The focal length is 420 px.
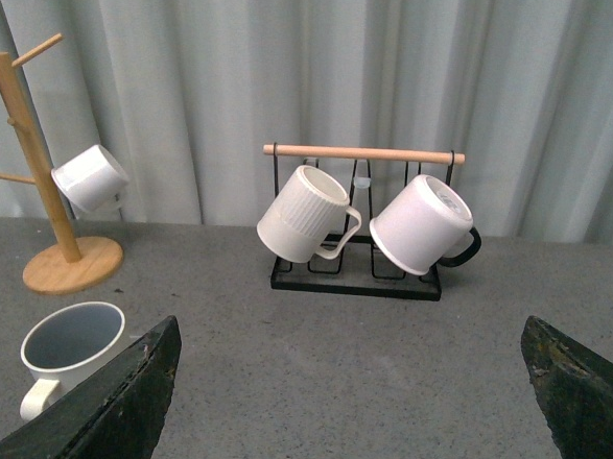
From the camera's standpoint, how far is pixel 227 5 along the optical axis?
53.5 centimetres

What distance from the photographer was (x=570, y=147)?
2.060 ft

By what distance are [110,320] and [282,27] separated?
41.9cm

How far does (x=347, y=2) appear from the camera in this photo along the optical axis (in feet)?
1.736

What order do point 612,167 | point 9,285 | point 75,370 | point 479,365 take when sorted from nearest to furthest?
point 75,370, point 479,365, point 9,285, point 612,167

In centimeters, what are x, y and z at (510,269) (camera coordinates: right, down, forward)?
(29.6, 5.9, 59.9)

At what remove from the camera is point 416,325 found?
19.67 inches

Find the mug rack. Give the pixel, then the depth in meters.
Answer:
(356, 281), 0.571 meters

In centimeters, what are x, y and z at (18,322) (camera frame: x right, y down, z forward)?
(-35.6, 11.6, 50.9)

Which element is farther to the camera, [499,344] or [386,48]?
[386,48]

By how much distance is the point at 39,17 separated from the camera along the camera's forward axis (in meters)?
0.548

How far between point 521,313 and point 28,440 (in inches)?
21.96

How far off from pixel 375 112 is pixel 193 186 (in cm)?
31.5

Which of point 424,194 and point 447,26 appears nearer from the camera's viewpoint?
point 424,194

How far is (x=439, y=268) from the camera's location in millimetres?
601

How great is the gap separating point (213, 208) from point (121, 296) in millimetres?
225

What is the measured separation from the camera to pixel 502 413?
394mm

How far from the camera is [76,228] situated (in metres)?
0.705
